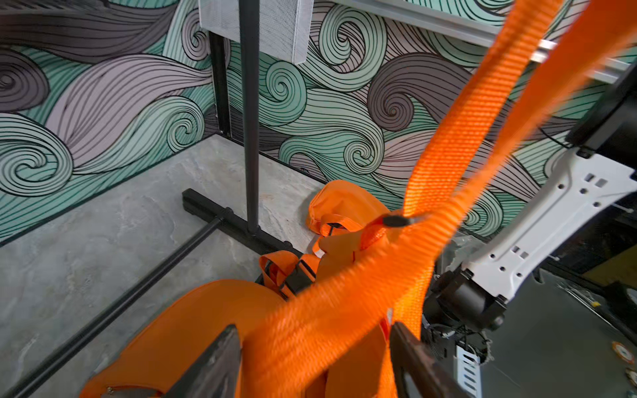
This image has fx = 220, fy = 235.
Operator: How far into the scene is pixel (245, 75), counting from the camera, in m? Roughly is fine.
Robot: Estimated at 0.29 metres.
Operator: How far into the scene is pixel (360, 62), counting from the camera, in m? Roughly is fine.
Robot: Estimated at 0.55 metres.
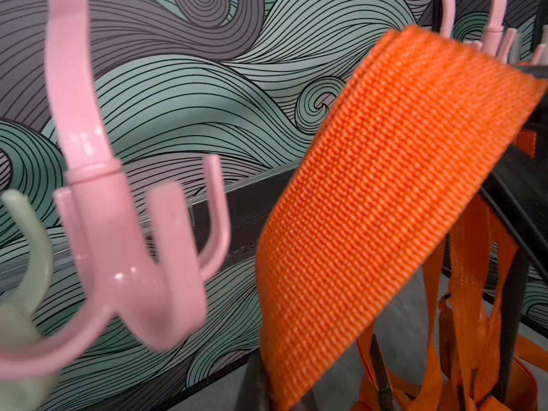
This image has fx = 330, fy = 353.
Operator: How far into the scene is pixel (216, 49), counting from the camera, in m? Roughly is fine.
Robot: Estimated at 0.57 metres.
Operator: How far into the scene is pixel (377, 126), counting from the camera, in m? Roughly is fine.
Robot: Estimated at 0.08 metres.
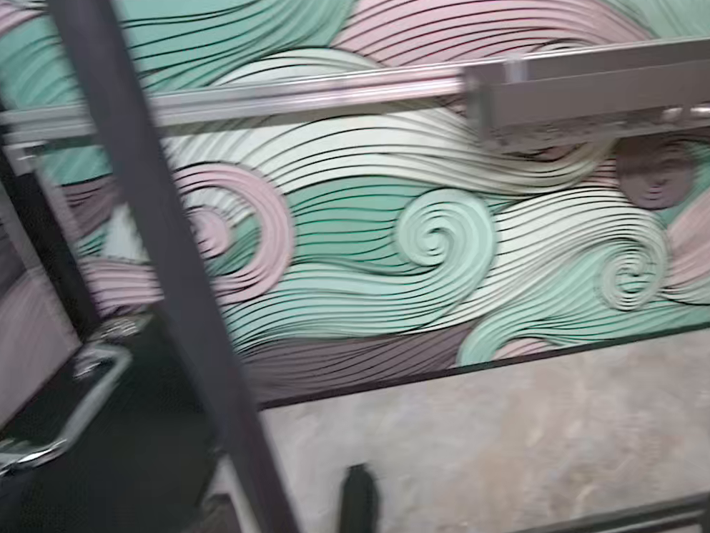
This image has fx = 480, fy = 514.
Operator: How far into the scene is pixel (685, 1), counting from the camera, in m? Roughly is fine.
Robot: Estimated at 0.48 metres.
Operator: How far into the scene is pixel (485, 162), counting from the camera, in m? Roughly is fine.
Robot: Estimated at 0.59 metres.
